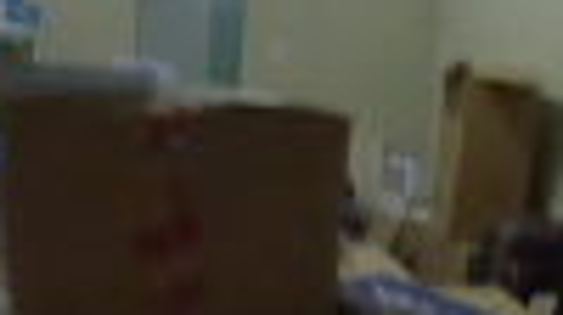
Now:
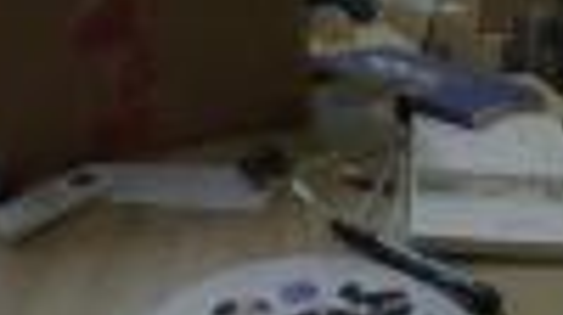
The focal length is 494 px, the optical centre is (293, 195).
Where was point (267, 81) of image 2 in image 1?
[298, 312]
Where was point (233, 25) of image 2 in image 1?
[279, 260]
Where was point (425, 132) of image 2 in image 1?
out of view
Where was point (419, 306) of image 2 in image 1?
out of view
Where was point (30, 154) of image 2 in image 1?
out of view
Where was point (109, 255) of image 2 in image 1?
out of view
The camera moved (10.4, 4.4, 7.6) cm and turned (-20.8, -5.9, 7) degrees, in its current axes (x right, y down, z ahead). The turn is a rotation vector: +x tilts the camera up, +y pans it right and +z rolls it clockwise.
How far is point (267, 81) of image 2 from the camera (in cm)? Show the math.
Same point in image 1: (298, 312)
Lens distortion: small
With the camera's turn undone = (298, 312) rotated by (20.8, 5.9, -7) degrees = (352, 126)
Shift in x = 352 − 267 = 85 px
Pixels from centre = 352 − 293 = 59 px
Depth = (focal length × move right − pixels from centre × move ahead) / shift = (494 × 10.4 − 59 × 7.6) / 85 = (5137.6 − 448.4) / 85 = 4689.2 / 85 = 55.2 cm
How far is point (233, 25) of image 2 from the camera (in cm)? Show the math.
Same point in image 1: (279, 260)
Lens distortion: too large to triangulate
Depth by eye ≈ 50.4 cm
